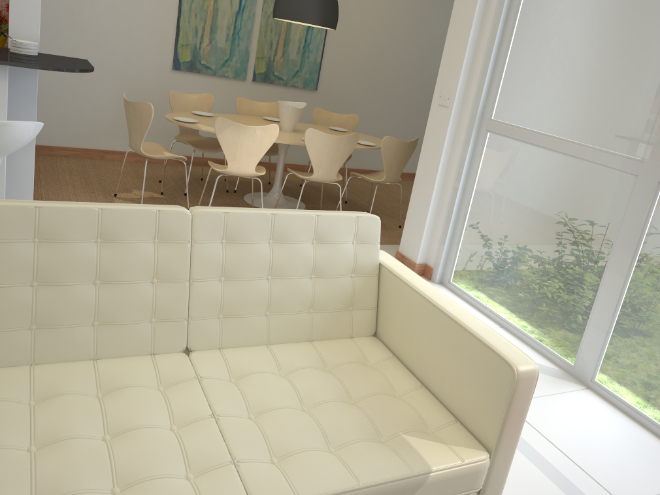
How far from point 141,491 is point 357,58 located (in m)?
6.29

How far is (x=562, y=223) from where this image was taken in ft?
11.2

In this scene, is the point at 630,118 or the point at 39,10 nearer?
the point at 630,118

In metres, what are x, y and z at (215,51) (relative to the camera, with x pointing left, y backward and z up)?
(1.25, -6.18, 2.13)

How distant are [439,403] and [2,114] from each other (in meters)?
2.48

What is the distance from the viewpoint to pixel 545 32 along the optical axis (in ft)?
11.5

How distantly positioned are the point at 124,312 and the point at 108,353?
0.46 feet

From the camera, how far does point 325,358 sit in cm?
219

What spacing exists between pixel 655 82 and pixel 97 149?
17.0ft

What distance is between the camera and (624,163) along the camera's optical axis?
3056 mm

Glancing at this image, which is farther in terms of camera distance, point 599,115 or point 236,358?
point 599,115

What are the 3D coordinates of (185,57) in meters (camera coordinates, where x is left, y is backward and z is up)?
(1.54, -6.07, 2.02)

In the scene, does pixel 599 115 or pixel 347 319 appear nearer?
pixel 347 319

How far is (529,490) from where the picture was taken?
238cm

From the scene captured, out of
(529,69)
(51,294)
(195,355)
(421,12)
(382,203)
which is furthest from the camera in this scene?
(421,12)

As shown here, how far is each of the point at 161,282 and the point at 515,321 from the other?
2.54m

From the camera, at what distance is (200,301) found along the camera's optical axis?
80.5 inches

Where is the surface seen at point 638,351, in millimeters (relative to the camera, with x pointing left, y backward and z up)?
(-1593, -3030, -535)

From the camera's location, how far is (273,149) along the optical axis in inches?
233

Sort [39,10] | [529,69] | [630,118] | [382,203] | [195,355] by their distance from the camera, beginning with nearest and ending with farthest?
1. [195,355]
2. [630,118]
3. [39,10]
4. [529,69]
5. [382,203]

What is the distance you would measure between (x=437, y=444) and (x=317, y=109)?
4.92 m

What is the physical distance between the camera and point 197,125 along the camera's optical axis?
15.8 ft

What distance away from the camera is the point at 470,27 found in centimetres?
387
